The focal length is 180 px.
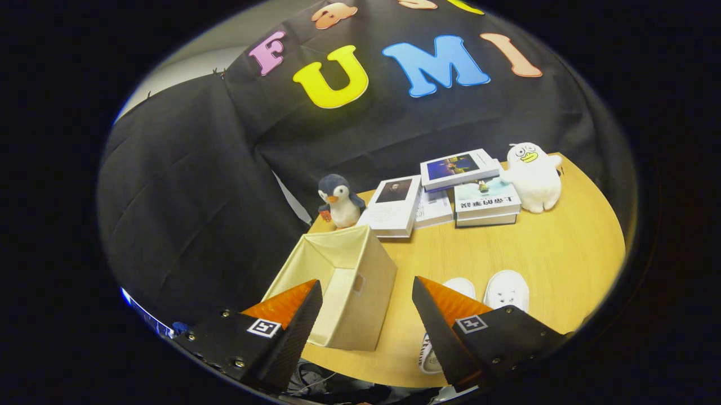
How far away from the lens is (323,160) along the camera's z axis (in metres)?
0.932

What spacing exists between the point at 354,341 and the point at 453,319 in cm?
23.7

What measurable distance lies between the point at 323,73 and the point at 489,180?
0.816 metres

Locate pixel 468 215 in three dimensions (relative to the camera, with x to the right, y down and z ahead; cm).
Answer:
(24.9, 1.5, 40.0)

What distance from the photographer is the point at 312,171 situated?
1001 mm

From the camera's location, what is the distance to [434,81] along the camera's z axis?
1.679 ft

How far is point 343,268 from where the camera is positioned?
50.4 centimetres

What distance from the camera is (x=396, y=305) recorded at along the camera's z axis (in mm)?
352

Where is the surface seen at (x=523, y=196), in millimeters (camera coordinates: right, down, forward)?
(401, -40, 343)

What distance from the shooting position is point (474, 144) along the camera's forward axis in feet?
2.143

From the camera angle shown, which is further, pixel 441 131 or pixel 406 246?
pixel 441 131

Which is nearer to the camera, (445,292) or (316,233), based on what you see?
(445,292)

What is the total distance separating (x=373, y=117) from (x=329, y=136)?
0.801 feet

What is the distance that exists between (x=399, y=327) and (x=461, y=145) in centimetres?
78.7

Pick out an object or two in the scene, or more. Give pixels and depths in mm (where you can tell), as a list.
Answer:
- white duck toy (533, 176)
- tabletop (541, 253)
- penguin toy (339, 200): 591 mm
- storage box (343, 281): 471 mm

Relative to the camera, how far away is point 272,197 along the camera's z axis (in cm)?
102.7

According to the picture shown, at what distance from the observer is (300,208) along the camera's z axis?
4.076 feet

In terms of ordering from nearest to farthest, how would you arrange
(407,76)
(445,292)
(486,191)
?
1. (445,292)
2. (486,191)
3. (407,76)
